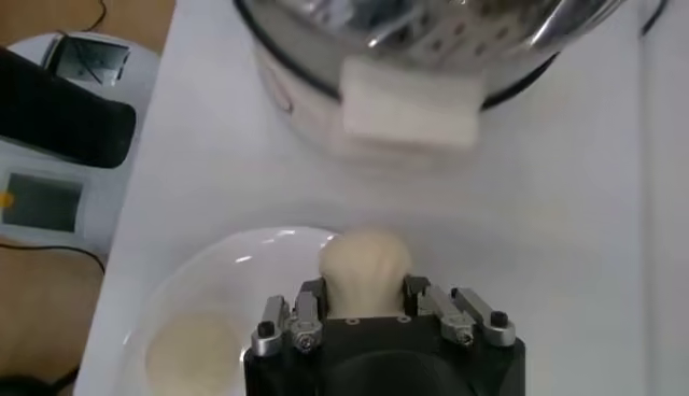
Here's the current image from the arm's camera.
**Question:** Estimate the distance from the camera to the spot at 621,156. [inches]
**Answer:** 17.7

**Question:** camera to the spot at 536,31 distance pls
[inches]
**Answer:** 7.8

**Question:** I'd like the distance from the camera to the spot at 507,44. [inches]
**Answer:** 7.7

